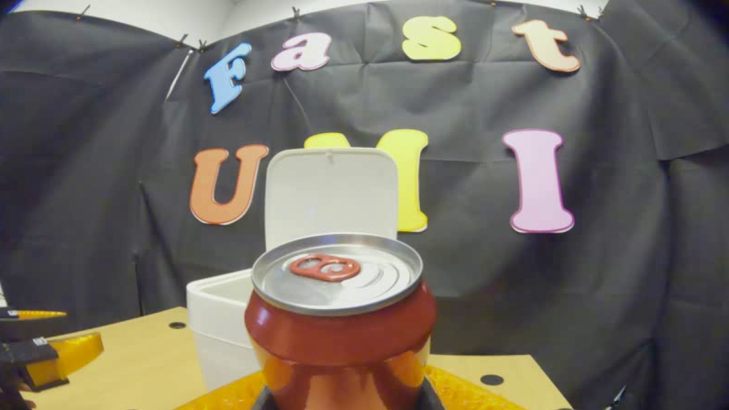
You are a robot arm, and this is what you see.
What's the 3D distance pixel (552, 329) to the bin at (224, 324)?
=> It's about 77.5 centimetres.
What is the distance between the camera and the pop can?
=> 7.2 centimetres.
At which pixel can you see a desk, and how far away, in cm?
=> (128, 375), 36.2 centimetres
